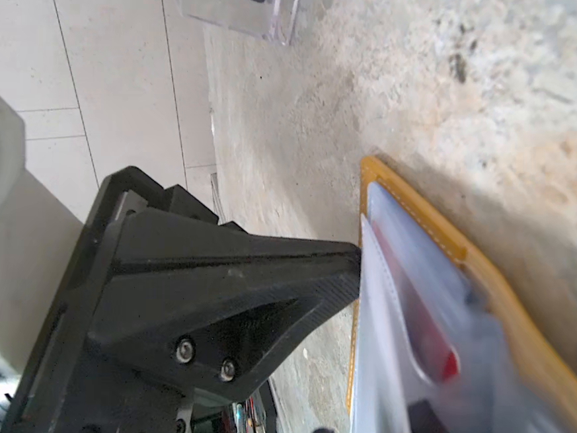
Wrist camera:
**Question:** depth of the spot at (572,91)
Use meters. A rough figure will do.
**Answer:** The spot at (572,91) sits about 0.06 meters away.

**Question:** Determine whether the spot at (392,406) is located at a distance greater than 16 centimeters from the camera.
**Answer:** no

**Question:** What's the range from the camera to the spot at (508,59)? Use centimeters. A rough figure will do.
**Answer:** I'd estimate 8 centimeters.

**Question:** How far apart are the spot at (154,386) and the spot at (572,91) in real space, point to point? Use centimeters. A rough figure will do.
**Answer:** Just about 15 centimeters.

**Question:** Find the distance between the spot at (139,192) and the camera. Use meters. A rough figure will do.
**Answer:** Roughly 0.19 meters from the viewpoint.

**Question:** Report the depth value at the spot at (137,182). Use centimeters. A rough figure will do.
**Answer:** The depth is 19 centimeters.

